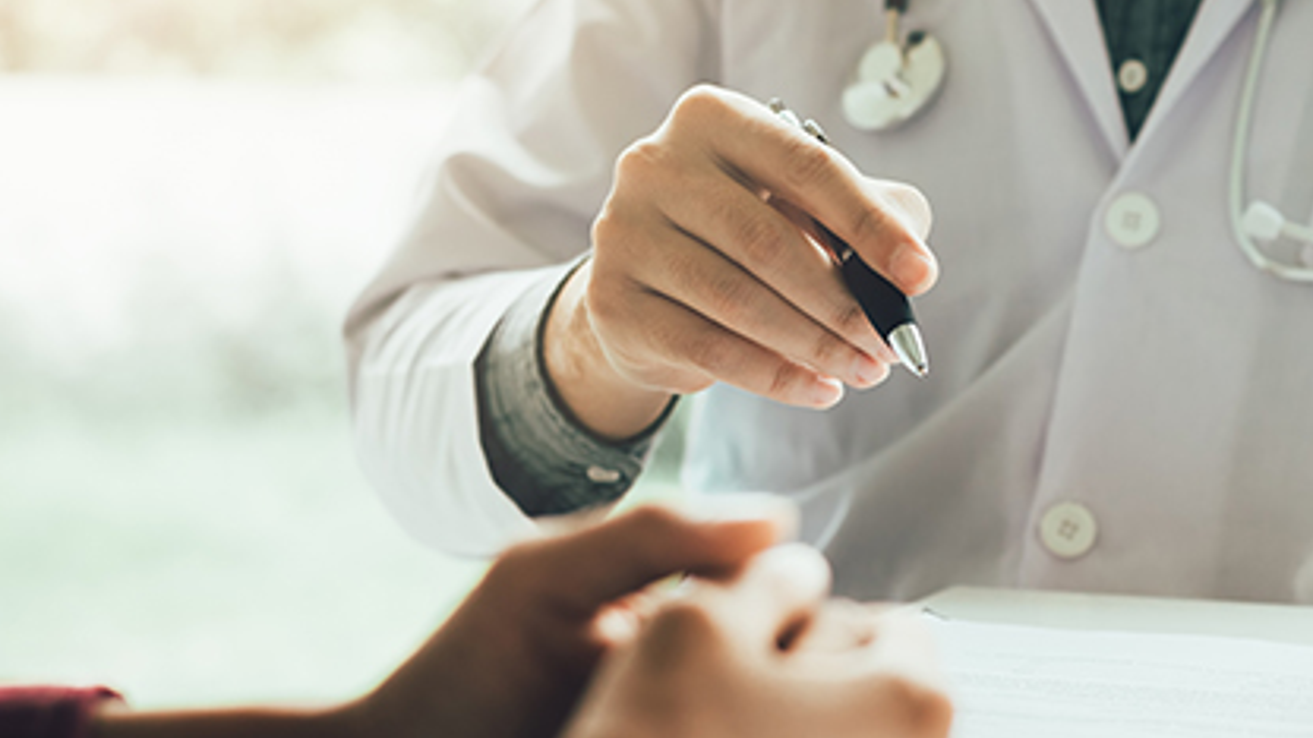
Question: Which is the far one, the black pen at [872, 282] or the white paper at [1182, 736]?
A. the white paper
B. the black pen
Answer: B

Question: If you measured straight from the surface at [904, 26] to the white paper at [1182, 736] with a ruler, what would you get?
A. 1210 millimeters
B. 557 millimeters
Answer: B

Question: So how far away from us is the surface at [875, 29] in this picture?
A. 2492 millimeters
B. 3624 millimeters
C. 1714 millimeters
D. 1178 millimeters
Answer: D

